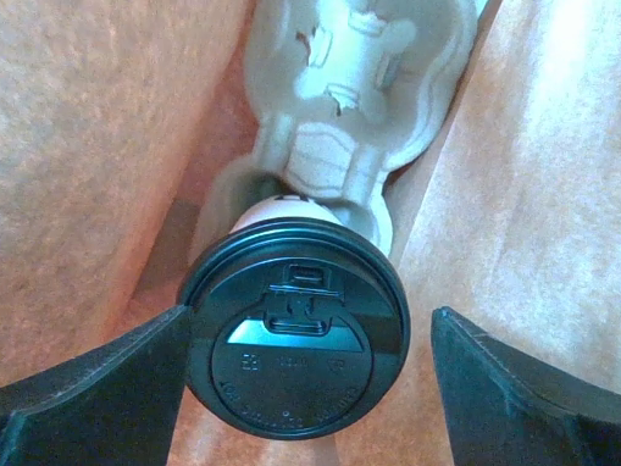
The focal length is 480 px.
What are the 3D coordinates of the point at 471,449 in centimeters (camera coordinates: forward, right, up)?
(10.5, 3.7, -5.0)

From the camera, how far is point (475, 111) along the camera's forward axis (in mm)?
265

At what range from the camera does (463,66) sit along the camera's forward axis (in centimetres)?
26.6

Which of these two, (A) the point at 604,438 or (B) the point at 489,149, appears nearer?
(A) the point at 604,438

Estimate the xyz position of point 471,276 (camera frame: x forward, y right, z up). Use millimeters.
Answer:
(270, 93, -25)

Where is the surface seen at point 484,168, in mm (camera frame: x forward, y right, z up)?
(263, 97, 35)

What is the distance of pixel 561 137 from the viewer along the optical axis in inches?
9.58

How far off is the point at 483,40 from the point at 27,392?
0.26 m

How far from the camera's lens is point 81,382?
8.8 centimetres

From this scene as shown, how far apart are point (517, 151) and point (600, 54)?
0.06 m

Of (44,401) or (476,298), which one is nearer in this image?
(44,401)

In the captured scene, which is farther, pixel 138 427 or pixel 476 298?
pixel 476 298

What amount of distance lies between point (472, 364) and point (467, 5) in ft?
0.73

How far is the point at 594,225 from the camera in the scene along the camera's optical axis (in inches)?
9.35

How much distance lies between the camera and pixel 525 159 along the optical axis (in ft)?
0.83

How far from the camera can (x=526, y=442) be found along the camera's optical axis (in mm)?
75

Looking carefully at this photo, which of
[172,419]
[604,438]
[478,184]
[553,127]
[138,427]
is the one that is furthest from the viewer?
[478,184]

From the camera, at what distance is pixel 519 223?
0.26 m

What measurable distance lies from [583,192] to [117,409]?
0.775 feet

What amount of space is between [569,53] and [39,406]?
0.27 meters

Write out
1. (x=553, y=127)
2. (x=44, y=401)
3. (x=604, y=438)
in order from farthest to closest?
(x=553, y=127), (x=44, y=401), (x=604, y=438)

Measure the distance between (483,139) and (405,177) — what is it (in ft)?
0.16

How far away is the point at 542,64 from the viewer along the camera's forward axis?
0.810 ft
